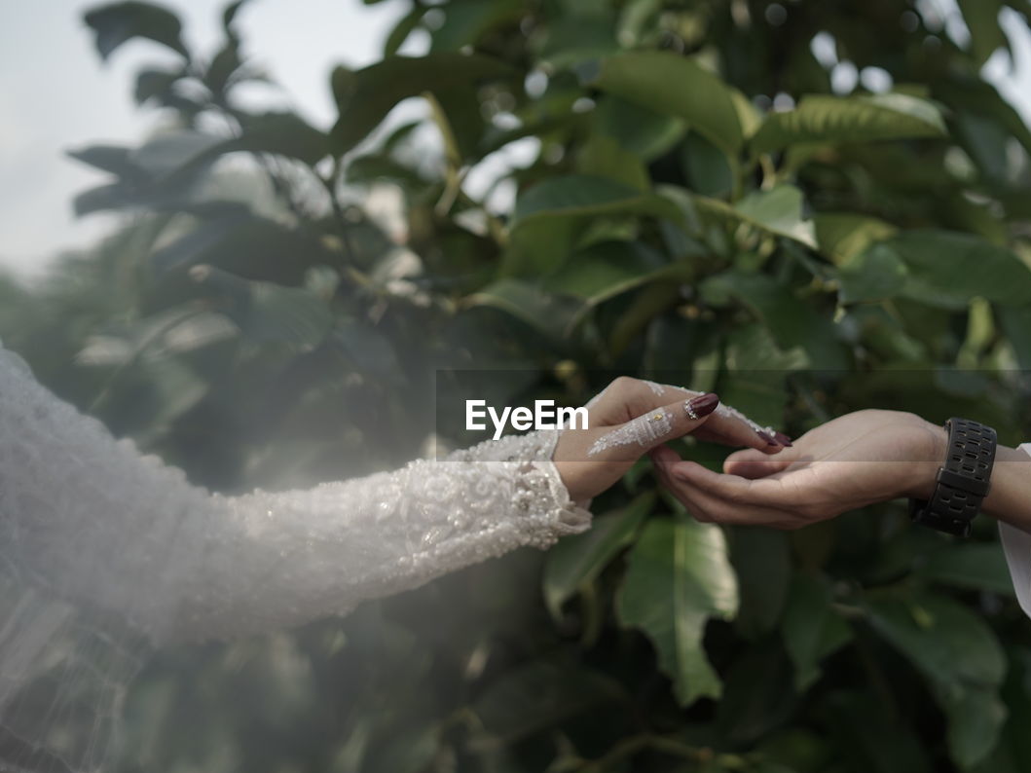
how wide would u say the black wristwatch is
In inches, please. About 1.3 inches, judging by the image.
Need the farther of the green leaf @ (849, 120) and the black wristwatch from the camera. The more distant is the green leaf.
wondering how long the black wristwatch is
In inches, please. 2.7 inches, roughly.
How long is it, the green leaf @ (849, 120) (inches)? Best guess, 5.4 inches.
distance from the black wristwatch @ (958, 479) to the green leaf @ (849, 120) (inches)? Somewhere around 12.1 inches.
